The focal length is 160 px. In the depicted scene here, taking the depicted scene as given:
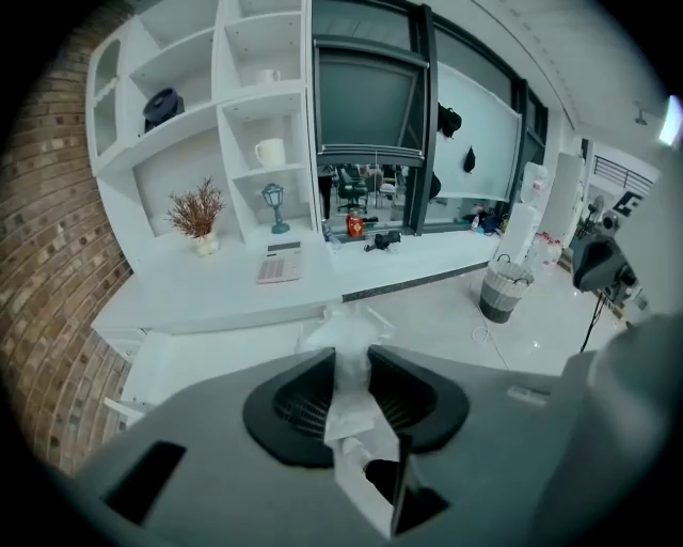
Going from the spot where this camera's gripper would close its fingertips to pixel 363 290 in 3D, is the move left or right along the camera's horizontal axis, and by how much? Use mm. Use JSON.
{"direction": "right", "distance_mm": 142}

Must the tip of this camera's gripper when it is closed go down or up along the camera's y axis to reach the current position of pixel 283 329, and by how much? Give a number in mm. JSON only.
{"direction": "down", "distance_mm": 109}

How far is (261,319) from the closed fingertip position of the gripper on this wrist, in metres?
0.39

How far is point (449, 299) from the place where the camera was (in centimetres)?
130.4

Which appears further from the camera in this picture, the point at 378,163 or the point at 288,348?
the point at 378,163

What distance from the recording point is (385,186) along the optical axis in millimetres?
1287

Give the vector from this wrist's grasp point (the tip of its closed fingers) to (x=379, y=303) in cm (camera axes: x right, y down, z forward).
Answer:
(28.0, 22.2, 121.4)

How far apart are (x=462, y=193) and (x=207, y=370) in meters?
2.28

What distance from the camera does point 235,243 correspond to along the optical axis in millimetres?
572

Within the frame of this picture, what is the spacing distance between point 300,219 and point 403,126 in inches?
46.97

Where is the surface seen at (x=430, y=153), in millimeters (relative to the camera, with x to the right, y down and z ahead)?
(685, -949, 1033)

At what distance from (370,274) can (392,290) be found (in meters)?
0.32

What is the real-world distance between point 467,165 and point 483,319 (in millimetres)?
1509

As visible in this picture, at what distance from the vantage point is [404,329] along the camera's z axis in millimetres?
1101

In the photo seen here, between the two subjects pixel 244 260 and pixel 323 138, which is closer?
pixel 244 260

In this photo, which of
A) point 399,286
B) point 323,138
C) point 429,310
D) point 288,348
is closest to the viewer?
point 288,348

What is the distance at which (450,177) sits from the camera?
4.236 ft

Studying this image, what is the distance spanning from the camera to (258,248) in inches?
20.59

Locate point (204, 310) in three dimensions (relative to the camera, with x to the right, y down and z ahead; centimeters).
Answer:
(-33.4, 9.3, 30.5)

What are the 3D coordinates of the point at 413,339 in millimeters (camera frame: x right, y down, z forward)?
(479, 477, 1032)

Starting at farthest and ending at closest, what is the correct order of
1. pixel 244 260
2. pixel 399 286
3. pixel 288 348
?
pixel 399 286
pixel 244 260
pixel 288 348

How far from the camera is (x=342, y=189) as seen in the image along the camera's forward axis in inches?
47.87

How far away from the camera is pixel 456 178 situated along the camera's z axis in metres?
1.31

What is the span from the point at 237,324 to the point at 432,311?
4.353 ft

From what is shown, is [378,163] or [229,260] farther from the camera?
[378,163]

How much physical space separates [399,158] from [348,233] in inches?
29.14

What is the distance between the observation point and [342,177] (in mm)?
1145
